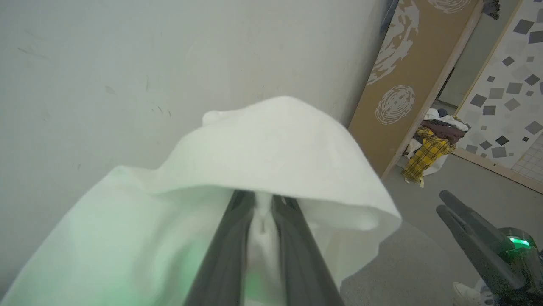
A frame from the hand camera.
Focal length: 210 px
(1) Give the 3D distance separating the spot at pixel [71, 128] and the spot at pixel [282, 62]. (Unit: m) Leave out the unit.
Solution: 0.471
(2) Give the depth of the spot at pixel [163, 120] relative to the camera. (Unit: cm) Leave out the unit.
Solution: 43.6
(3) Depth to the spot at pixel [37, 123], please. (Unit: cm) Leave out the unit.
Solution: 30.6
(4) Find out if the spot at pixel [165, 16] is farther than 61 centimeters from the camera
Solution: No
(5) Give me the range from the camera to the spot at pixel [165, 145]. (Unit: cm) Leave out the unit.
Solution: 46.8
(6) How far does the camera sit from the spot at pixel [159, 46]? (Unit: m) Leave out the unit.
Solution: 0.361
